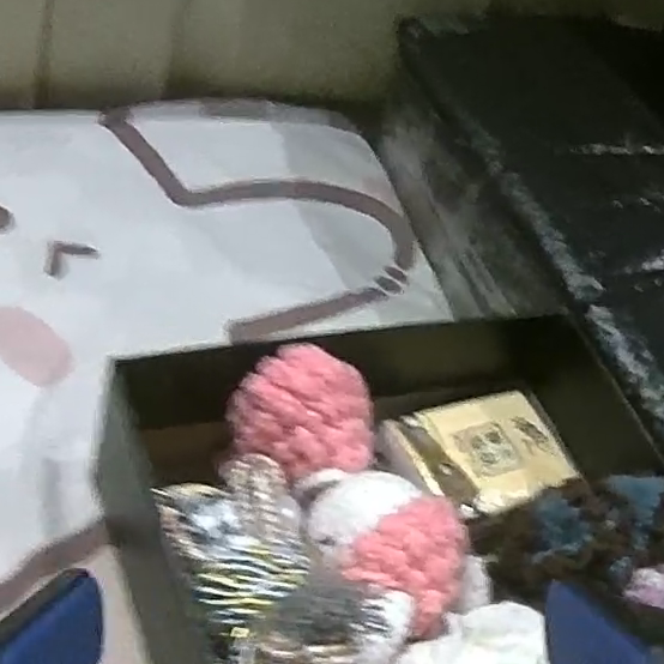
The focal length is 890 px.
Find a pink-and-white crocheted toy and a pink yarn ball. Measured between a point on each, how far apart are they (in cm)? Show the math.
Pink-and-white crocheted toy: at (393, 536), depth ≈ 26.9 cm
Pink yarn ball: at (303, 404), depth ≈ 29.9 cm
Gap across the image ≈ 4.8 cm
Depth gap = 29.9 − 26.9 = 3.0 cm
Total distance = √(gap across the image² + depth gap²) = √(4.8² + 3.0²) = 5.7 cm
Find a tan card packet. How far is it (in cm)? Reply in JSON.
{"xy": [483, 452], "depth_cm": 36.0}
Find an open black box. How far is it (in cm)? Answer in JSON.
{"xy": [136, 452], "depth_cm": 26.4}
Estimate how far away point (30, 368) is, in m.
0.350
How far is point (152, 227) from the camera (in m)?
0.419
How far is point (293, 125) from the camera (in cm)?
49.3
